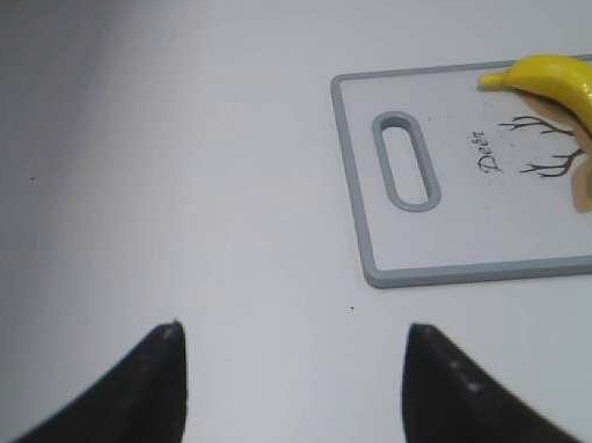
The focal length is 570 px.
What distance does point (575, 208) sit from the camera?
44.1 cm

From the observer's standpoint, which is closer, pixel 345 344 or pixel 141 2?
pixel 345 344

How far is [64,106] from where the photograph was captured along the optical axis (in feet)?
1.786

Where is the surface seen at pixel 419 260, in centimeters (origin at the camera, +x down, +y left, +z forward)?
(2.8, -8.9, 41.5)

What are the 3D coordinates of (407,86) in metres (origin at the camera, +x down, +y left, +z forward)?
(-0.128, -0.105, 0.541)

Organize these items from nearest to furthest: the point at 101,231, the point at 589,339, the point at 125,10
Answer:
1. the point at 589,339
2. the point at 101,231
3. the point at 125,10

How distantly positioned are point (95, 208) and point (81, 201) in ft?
0.052

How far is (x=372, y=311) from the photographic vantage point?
0.394 metres

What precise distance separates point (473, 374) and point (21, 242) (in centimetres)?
42.1

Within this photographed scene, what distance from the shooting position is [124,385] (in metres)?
0.091

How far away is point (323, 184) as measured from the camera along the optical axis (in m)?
0.469

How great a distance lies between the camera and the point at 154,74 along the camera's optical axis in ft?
1.876

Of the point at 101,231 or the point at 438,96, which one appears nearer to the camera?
the point at 101,231

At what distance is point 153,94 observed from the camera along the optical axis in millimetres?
552

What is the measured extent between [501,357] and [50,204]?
360 mm

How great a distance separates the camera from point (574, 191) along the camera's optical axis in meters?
0.451

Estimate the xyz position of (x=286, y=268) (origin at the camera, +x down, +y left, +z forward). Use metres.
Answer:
(0.035, 0.007, 0.417)

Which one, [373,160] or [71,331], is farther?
[373,160]

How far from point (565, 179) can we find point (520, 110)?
0.282 feet

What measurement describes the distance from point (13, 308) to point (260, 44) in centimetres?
35.5

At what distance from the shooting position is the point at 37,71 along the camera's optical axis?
1.912 ft

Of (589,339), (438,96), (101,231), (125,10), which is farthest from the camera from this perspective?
(125,10)

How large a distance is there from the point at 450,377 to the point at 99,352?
33.0 cm
